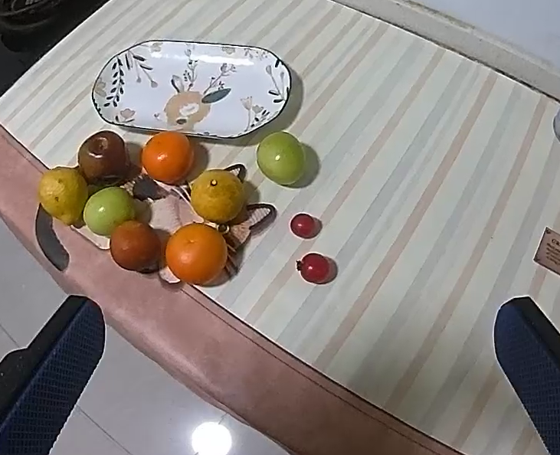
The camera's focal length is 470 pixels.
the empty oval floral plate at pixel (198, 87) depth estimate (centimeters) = 61.4
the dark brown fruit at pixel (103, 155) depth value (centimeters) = 52.3
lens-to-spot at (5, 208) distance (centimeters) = 56.4
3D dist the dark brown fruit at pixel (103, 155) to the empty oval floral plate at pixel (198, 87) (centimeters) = 17.0
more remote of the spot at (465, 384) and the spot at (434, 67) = spot at (434, 67)
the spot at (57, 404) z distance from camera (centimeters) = 9.4
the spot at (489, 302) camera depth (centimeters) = 47.0
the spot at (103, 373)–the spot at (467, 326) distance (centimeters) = 108.1
